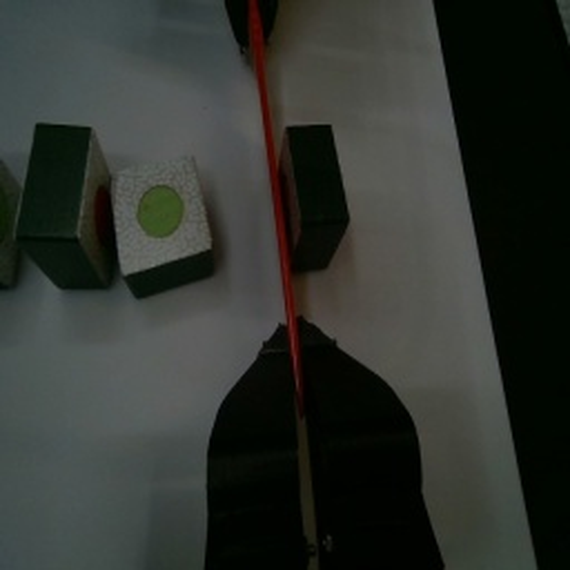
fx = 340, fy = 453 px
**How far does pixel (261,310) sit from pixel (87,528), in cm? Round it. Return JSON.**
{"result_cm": 8}

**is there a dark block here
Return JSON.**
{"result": true}

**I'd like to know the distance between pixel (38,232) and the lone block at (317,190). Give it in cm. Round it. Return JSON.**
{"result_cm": 9}

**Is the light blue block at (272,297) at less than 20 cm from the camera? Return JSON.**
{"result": null}

